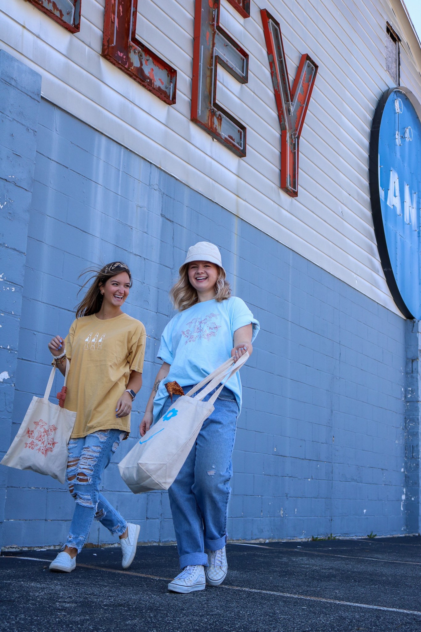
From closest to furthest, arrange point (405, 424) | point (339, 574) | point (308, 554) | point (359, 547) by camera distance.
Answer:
point (339, 574) < point (308, 554) < point (359, 547) < point (405, 424)

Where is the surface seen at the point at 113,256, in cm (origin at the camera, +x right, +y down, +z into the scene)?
(-78, -48, 547)

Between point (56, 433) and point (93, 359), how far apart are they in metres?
0.45

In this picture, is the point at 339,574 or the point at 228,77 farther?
the point at 228,77

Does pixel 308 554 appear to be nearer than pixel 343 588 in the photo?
No

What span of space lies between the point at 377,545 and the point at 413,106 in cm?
865

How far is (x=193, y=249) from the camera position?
3.54 m

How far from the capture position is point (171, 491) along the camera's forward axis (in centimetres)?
324

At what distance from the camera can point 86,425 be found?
143 inches

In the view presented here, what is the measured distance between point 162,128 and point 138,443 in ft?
12.7

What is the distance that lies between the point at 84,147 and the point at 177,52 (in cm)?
188

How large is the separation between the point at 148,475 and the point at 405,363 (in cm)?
916

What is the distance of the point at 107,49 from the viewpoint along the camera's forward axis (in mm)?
5496

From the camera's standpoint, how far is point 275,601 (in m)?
3.03

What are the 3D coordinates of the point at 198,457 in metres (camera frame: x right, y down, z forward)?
(-0.06, 0.67, 3.20)

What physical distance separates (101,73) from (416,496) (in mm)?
8353

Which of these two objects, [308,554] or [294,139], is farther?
[294,139]

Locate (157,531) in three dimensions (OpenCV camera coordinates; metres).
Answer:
(-0.44, 1.79, 5.63)

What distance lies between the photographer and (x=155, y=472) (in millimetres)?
2900

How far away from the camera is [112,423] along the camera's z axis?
3611mm

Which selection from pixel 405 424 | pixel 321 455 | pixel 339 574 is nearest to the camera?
pixel 339 574

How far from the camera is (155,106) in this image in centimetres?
612

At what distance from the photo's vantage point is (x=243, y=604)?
287 cm
